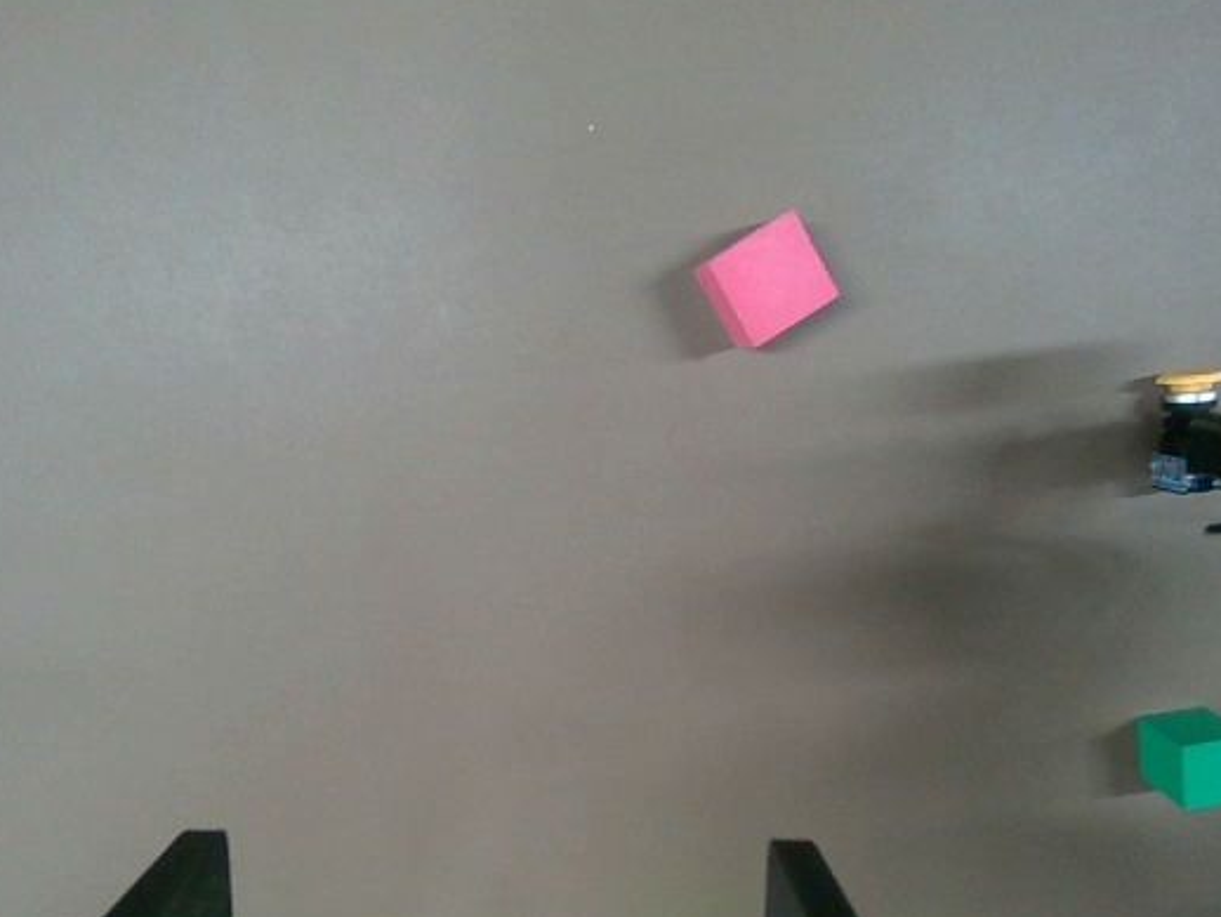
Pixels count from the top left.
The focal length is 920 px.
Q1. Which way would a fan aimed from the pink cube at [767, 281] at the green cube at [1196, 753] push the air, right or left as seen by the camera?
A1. right

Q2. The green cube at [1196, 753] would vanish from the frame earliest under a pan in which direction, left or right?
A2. left

